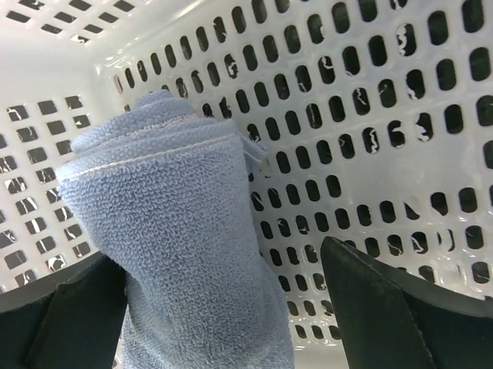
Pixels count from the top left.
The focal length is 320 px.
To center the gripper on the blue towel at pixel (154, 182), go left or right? Left.
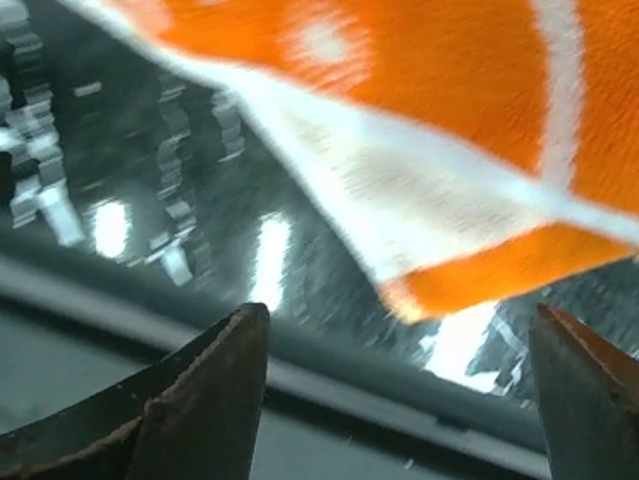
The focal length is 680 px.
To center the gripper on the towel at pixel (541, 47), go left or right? Right.
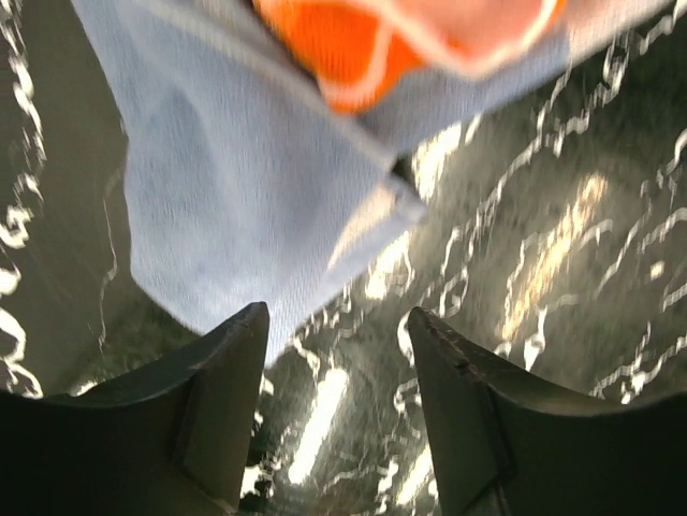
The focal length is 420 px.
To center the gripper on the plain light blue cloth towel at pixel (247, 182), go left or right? Left.
